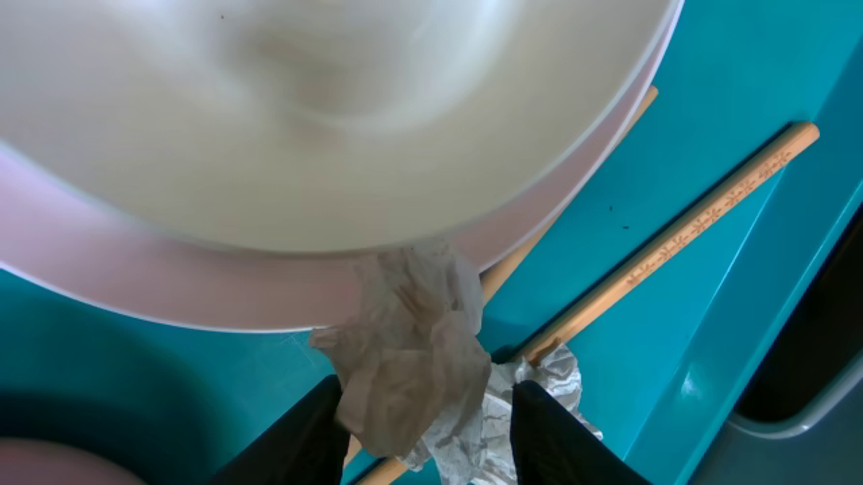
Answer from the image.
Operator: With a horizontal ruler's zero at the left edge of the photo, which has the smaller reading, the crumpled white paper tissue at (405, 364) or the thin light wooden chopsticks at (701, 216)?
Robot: the crumpled white paper tissue
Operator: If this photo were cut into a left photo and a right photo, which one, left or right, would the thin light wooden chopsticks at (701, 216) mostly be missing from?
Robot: left
